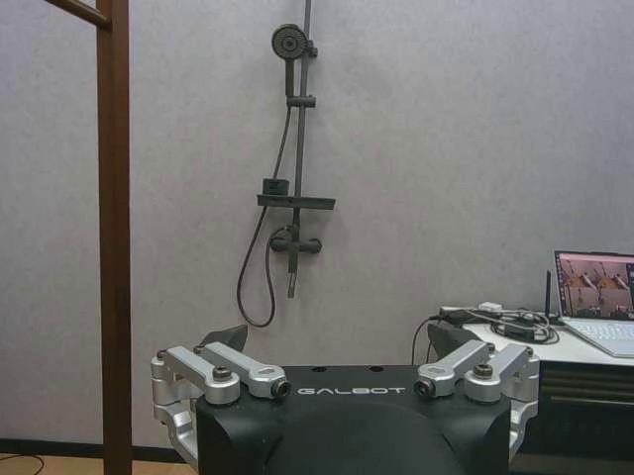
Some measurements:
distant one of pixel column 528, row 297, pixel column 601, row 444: pixel column 528, row 297
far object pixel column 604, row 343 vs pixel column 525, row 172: pixel column 525, row 172
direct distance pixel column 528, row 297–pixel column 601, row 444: 58 cm
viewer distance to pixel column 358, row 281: 157 cm
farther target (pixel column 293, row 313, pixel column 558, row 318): pixel column 293, row 313
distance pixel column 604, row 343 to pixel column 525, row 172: 69 cm
